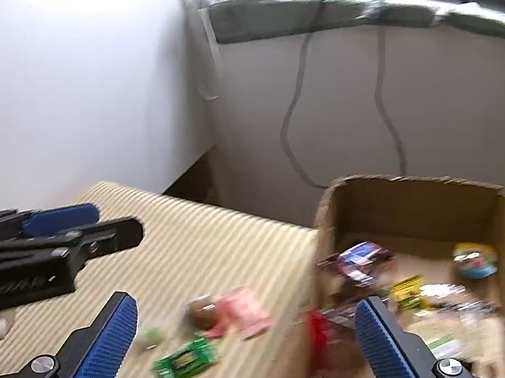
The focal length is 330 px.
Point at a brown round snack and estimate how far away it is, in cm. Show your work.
Position in the image: (204, 316)
Edges: (197, 298), (208, 330)
Size in the image = sqrt((208 - 197)^2 + (330 - 298)^2) = 34 px
Physical size ≈ 2.8 cm
Depth = focal length * physical size / size in the image = 330 * 2.8 / 34 = 27.2 cm
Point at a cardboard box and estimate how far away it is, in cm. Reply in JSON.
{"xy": [417, 217], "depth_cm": 27.4}
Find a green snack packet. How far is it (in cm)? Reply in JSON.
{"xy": [189, 362], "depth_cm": 23.0}
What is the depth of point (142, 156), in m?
0.583
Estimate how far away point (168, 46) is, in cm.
56.0
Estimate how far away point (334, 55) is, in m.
0.478
